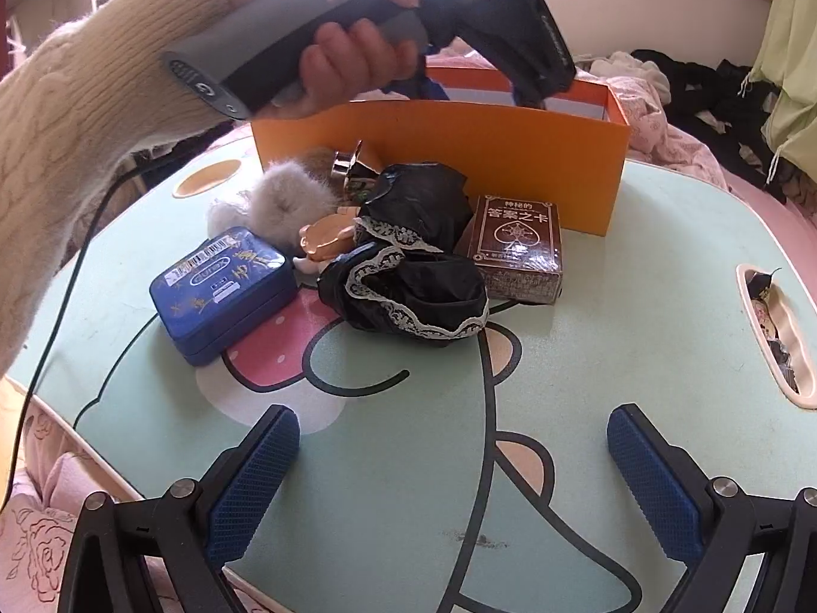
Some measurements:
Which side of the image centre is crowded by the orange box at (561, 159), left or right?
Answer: right
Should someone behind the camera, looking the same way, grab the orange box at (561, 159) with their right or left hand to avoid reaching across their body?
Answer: right
